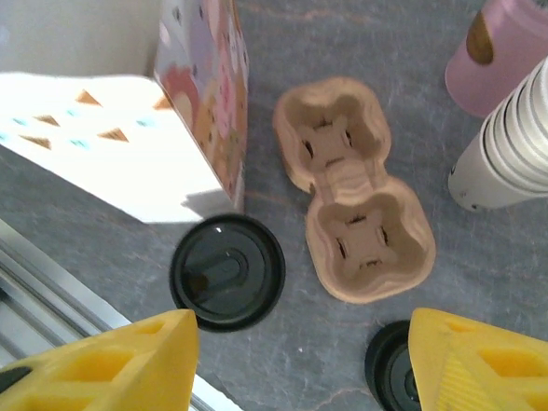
Question: Tell me the name of whichever is closer to the gripper's fingertips, the paper bag at column 190, row 89 or the takeout coffee at column 226, row 270.
Answer: The paper bag.

Question: To move away from the separate low black lid at column 390, row 372, should the gripper go up or down in the image?
Answer: Up.

Question: How far should the brown two-cup carrier at column 353, row 202 move left/right, up/down and forward/back, in the camera's frame, to reach where the paper bag at column 190, row 89 is?
Answer: Left by 106 mm / up by 65 mm / back by 144 mm.

Question: Moving the separate low black lid at column 390, row 372 toward the paper bag at column 190, row 89: is that a move to the left or to the right in this view?
Answer: Left.

Question: Will moving the gripper forward by 60 mm overshoot the separate low black lid at column 390, row 372 at the fingertips? Reply YES or NO.
Answer: NO.

